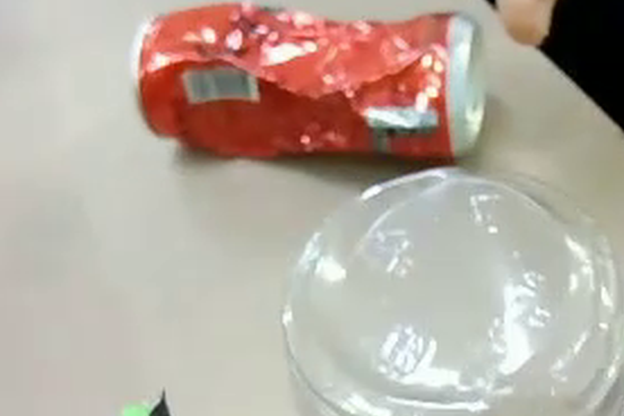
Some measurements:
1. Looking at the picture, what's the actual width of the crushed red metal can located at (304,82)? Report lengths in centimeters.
around 5.1 cm
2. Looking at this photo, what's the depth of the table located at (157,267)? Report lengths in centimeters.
around 28.9 cm
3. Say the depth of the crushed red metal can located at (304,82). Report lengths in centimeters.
around 28.3 cm
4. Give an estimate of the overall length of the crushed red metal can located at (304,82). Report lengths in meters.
around 0.127 m
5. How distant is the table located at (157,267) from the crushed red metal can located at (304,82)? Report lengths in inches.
around 3.3 in
